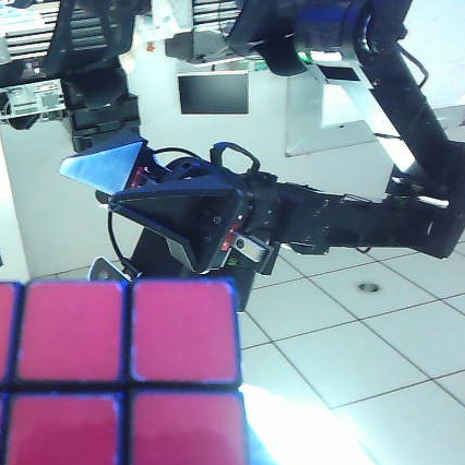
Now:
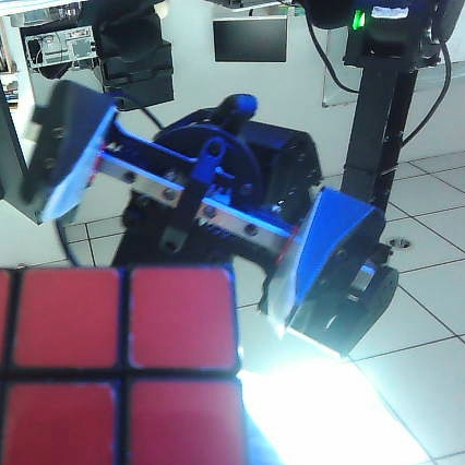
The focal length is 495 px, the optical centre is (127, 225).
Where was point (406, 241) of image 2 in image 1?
[375, 285]
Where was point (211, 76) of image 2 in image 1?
[177, 128]
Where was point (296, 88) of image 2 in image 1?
[260, 139]
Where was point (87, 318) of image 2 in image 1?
moved
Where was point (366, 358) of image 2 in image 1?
[346, 404]
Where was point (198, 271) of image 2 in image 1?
moved
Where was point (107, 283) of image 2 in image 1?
moved
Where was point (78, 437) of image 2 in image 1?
moved
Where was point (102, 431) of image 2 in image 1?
moved
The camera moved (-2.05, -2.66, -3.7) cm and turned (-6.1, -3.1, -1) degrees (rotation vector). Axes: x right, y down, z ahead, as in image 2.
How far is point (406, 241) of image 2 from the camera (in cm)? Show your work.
Same point in image 1: (375, 285)
Lens distortion: small
With the camera's turn undone = (375, 285) rotated by (6.1, 3.1, 1) degrees = (407, 238)
Shift in y = 238 - 241 = -3 px, too small to triangulate
Depth ~ 353.7 cm
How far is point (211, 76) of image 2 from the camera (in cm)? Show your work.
Same point in image 1: (177, 128)
Lens distortion: small
With the camera's turn undone = (177, 128) rotated by (6.1, 3.1, 1) degrees = (208, 72)
Shift in y = 72 - 76 = -4 px, too small to triangulate
Depth ~ 356.6 cm
